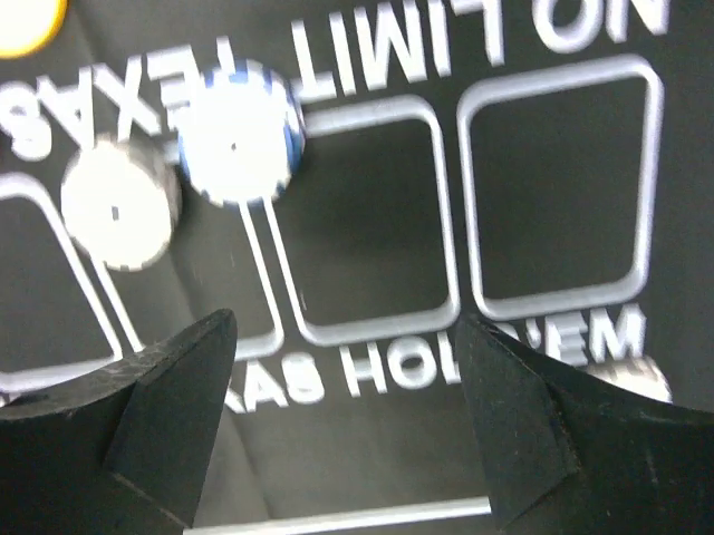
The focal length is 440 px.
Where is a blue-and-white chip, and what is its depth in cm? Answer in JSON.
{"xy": [241, 125], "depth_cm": 14.6}
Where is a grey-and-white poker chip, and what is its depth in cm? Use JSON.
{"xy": [119, 186], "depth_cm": 15.4}
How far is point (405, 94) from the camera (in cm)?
15.6
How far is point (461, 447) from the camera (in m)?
0.23
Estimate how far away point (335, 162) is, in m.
0.17
